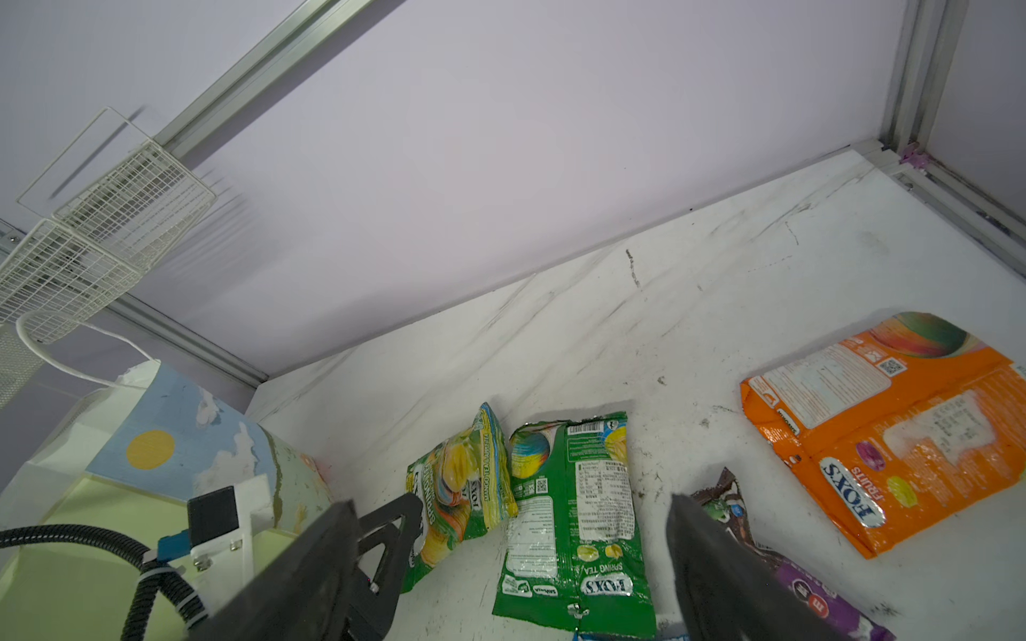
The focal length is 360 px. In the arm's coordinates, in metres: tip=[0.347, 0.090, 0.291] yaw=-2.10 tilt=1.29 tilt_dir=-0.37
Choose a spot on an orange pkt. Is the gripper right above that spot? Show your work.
Orange pkt: at (888, 434)
Going straight down, the gripper lands at: (687, 622)
Gap right in the picture ~ 0.166 m
Gap up in the picture ~ 0.082 m
Picture right, in the arm's axes = (cos(yaw), sin(yaw)) = (cos(-2.10), sin(-2.10)) = (-0.505, -0.863)
Picture up, in the arm's axes = (-sin(yaw), cos(yaw)) = (0.863, -0.505)
Move = gap right * picture right + gap up * picture up = 0.166 * (-0.505, -0.863) + 0.082 * (0.863, -0.505) = (-0.013, -0.185) m
Target = tip + move = (0.347, 0.090) + (-0.013, -0.185) = (0.334, -0.095) m
Length of the move = sqrt((-0.013)**2 + (-0.185)**2) = 0.185 m
Lined up (within 0.02 m)? 0.185 >= 0.02, so no
